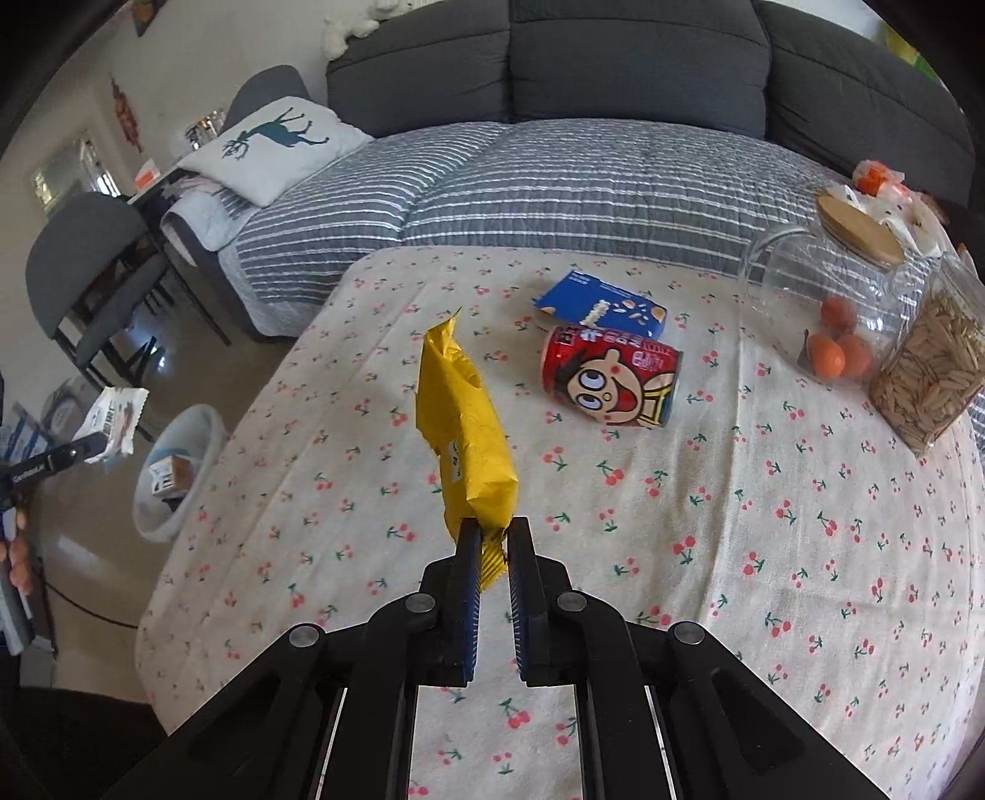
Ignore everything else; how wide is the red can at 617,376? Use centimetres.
~5.6 cm
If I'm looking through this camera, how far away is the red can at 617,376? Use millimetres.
~211 mm
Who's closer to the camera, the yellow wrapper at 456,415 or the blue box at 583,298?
The yellow wrapper
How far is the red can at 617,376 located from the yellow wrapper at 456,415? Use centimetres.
~12.1 cm
